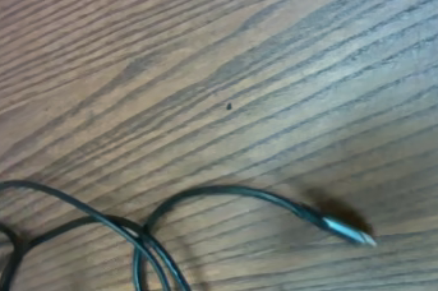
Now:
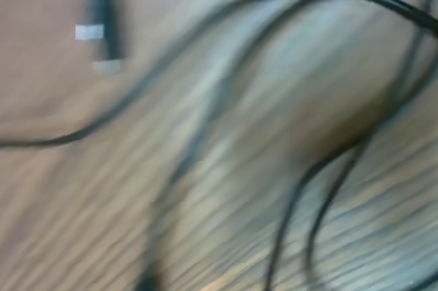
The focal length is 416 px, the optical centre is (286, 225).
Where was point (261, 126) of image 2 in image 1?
out of view
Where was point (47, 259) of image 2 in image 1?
[260, 113]
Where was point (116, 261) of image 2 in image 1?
[345, 144]
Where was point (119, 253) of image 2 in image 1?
[355, 135]
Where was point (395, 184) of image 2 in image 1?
out of view
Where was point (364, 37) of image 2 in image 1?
out of view
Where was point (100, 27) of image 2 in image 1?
out of view
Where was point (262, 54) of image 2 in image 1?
out of view
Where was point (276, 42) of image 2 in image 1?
out of view
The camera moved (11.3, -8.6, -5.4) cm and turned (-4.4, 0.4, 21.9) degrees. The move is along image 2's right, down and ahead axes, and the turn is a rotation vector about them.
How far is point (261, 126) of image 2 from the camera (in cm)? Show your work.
In image 1: out of view, so can't triangulate
Depth by eye ≈ 21.8 cm
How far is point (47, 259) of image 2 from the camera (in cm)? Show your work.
In image 1: (260, 113)
Lens distortion: small
Corrected for the turn = (260, 113) rotated by (4.4, -0.4, -21.9) degrees = (210, 98)
Disparity in x = 210 − 47 = 163 px
Pixels from centre = 210 − 286 = -76 px
Depth = (focal length × move right − pixels from centre × move ahead) / disparity = (416 × 11.3 − (-76) × (-5.4)) / 163 = (4700.8 − 410.4) / 163 = 4290.4 / 163 = 26.3 cm
